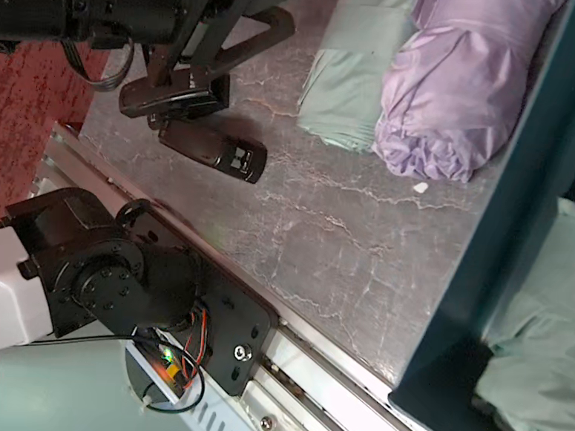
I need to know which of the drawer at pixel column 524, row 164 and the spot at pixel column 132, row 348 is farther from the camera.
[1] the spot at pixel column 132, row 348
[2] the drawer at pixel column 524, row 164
[1]
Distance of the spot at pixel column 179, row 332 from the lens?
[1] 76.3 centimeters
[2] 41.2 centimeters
[2]
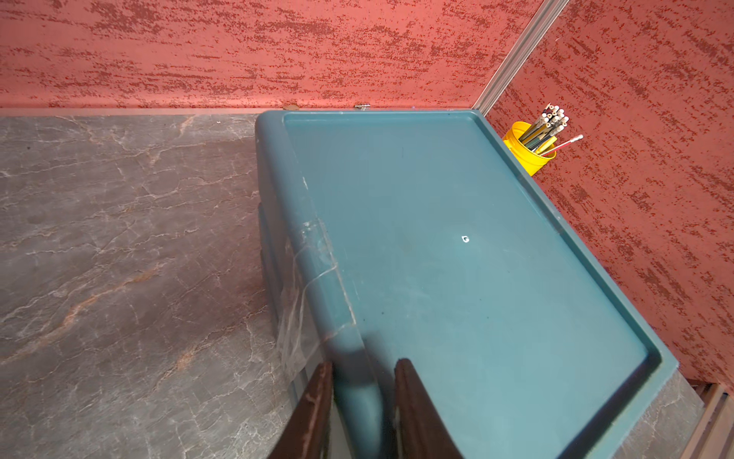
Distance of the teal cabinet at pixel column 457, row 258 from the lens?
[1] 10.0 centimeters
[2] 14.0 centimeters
[2]
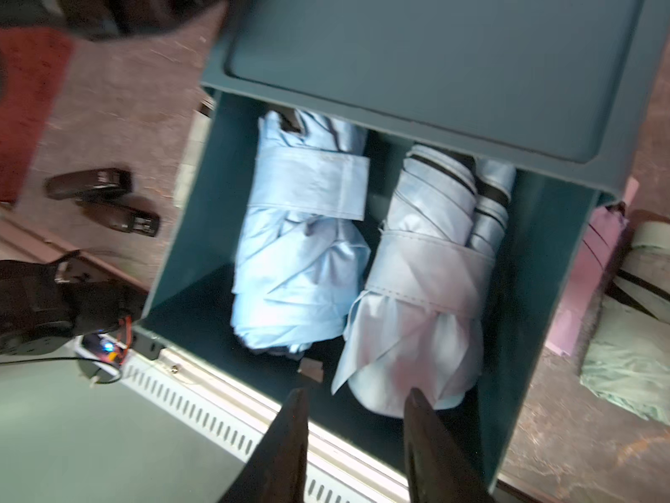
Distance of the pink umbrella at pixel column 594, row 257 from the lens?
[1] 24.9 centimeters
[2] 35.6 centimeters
[1]
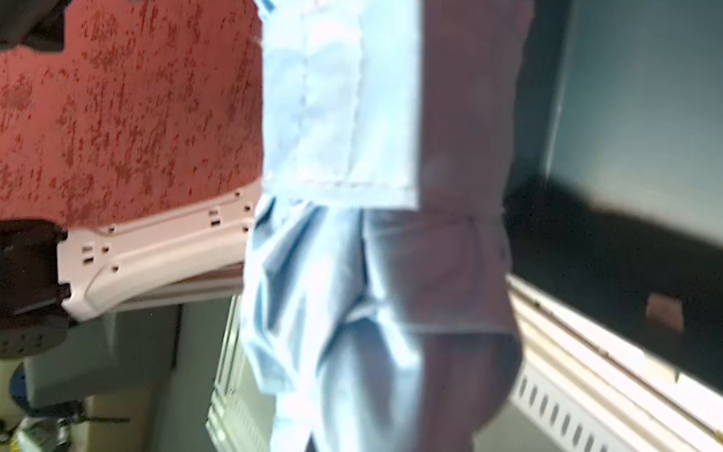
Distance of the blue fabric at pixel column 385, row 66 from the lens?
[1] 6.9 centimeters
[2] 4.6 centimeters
[1]
